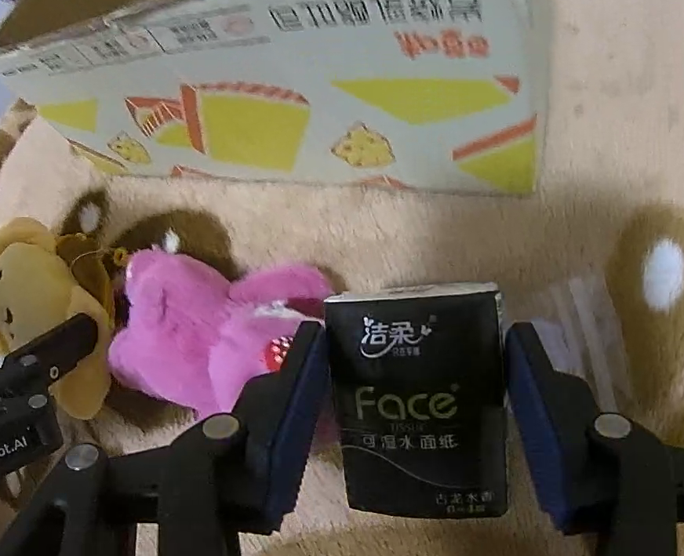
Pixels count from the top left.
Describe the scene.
A gripper's two dark jaws are on either side of a black tissue pack, above a fuzzy tan surface with brown and white spots. To the left are a pink plush toy and a yellow one. A printed cardboard box lies at the top.

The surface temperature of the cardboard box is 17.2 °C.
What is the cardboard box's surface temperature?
The cardboard box's surface temperature is 17.2 °C.

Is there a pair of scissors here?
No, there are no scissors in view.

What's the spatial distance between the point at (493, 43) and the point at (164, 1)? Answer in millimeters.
The 3D distance between the point at (493, 43) and the point at (164, 1) comes to 95 mm.

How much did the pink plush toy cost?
I can't tell the pink plush toy's price from the photo.

